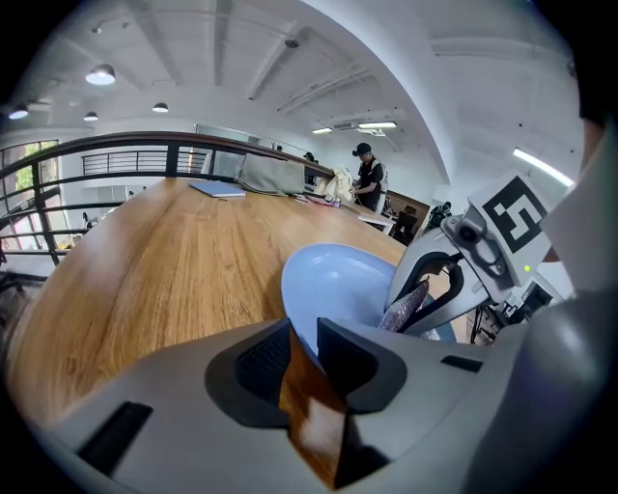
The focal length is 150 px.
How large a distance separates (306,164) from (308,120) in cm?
573.3

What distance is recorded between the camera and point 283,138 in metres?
4.681

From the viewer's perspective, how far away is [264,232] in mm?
295

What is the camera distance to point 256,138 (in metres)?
4.344

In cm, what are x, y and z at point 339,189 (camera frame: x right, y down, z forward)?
(25.3, -45.1, 106.9)

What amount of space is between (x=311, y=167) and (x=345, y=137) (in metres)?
5.397

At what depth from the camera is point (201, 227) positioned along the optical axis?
23.7 cm

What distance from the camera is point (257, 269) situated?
0.190 metres

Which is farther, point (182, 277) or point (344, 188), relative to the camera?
point (344, 188)

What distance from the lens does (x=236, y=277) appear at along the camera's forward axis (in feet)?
0.544

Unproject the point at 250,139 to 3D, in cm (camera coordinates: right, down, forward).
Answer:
(-200.6, -387.8, 430.3)

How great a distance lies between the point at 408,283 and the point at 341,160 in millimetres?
5967

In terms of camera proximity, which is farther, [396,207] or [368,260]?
[396,207]

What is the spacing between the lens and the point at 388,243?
0.533 metres

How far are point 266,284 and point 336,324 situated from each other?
108 mm

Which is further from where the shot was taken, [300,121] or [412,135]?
[300,121]

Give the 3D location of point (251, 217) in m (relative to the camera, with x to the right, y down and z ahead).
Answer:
(-0.138, -0.075, 0.347)

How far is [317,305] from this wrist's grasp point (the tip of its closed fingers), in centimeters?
4.4

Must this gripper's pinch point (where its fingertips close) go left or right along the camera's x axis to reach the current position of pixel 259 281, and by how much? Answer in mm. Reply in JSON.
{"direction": "left", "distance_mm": 67}

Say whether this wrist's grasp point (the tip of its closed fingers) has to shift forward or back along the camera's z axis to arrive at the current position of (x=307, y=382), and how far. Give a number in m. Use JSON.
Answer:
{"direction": "back", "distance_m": 0.019}

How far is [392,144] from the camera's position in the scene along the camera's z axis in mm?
3437

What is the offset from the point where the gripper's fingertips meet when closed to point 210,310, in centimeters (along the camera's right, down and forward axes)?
(-10.0, 0.7, 0.8)

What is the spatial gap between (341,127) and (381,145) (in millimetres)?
1447

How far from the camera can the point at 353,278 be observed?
0.706ft

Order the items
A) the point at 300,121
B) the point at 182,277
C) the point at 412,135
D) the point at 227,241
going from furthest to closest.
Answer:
the point at 300,121 > the point at 412,135 > the point at 227,241 > the point at 182,277

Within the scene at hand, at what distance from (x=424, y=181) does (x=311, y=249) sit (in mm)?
4765

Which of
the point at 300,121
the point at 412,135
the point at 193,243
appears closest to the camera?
the point at 193,243
